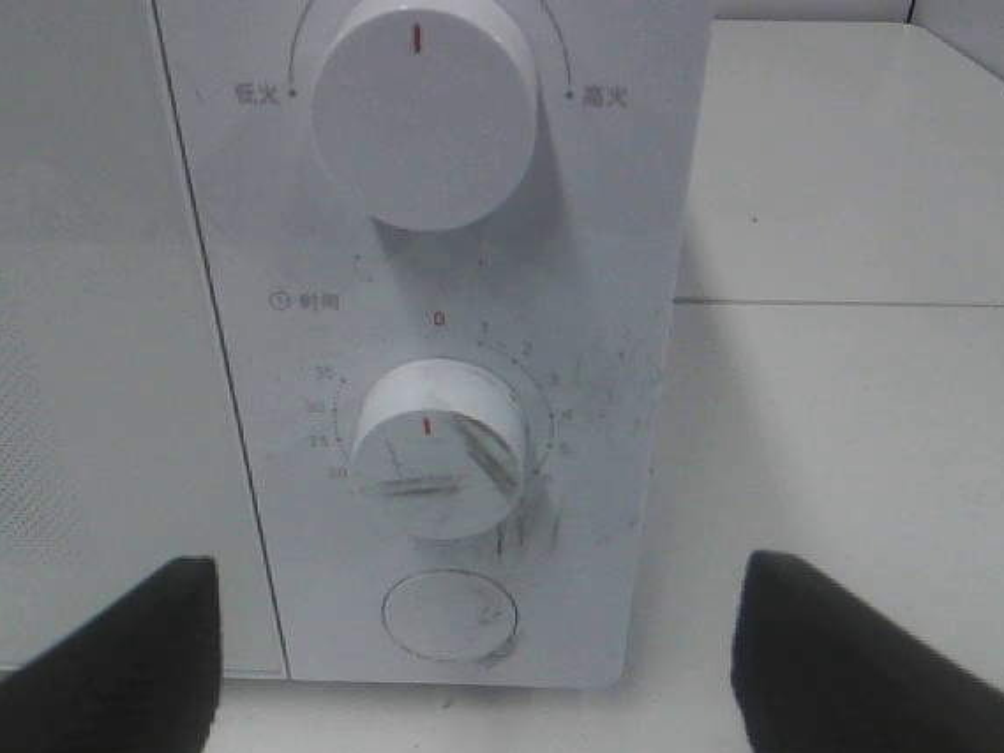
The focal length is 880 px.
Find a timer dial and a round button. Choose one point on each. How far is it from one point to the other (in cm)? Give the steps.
Timer dial: at (438, 450), depth: about 17.8 cm
Round button: at (447, 618), depth: about 23.2 cm
Difference in the image plane: about 4.8 cm
Depth difference = 23.2 - 17.8 = 5.4 cm
Straight-line distance = sqrt(difference in the image plane^2 + depth difference^2) = sqrt(4.8^2 + 5.4^2) = 7.2 cm
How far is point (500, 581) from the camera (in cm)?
22.3
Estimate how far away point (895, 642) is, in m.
0.093
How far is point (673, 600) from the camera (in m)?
0.296
